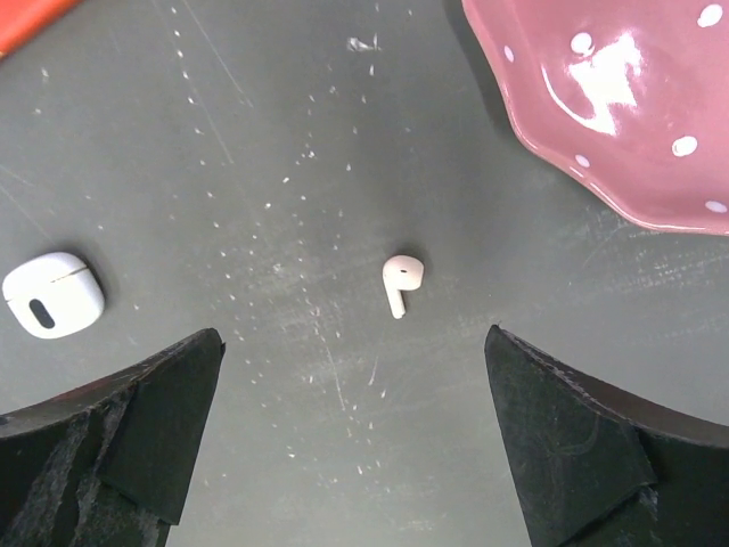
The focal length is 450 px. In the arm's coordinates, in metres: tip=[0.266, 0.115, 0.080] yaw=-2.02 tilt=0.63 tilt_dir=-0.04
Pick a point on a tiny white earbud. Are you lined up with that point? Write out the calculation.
Tiny white earbud: pixel (403, 270)
Where the gripper would land if lowered vertically: (388, 287)
Offset right in the image: about 0.007 m
Offset up in the image: about 0.009 m
Image right, in the arm's axes = (cos(yaw), sin(yaw)) = (cos(-2.02), sin(-2.02)) = (-0.434, -0.901)
Image up, in the arm's axes = (-sin(yaw), cos(yaw)) = (0.901, -0.434)
Move = offset right * image right + offset up * image up = 0.007 * (-0.434, -0.901) + 0.009 * (0.901, -0.434) = (0.005, -0.010) m
New position = tip + move = (0.266, 0.115) + (0.005, -0.010) = (0.271, 0.105) m
Length of the move = sqrt(0.005^2 + (-0.010)^2) = 0.011 m
Lined up (within 0.02 m)? 0.011 < 0.02, so yes
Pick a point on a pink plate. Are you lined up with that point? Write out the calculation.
Pink plate: pixel (613, 86)
Where the gripper would land if lowered vertically: (388, 287)
Offset right in the image: about 0.078 m
Offset up in the image: about 0.082 m
Image right, in the arm's axes = (cos(yaw), sin(yaw)) = (cos(-2.02), sin(-2.02)) = (-0.434, -0.901)
Image up, in the arm's axes = (-sin(yaw), cos(yaw)) = (0.901, -0.434)
Move = offset right * image right + offset up * image up = 0.078 * (-0.434, -0.901) + 0.082 * (0.901, -0.434) = (0.040, -0.106) m
New position = tip + move = (0.266, 0.115) + (0.040, -0.106) = (0.306, 0.009) m
Length of the move = sqrt(0.040^2 + (-0.106)^2) = 0.113 m
Lined up (within 0.02 m)? 0.113 >= 0.02, so no
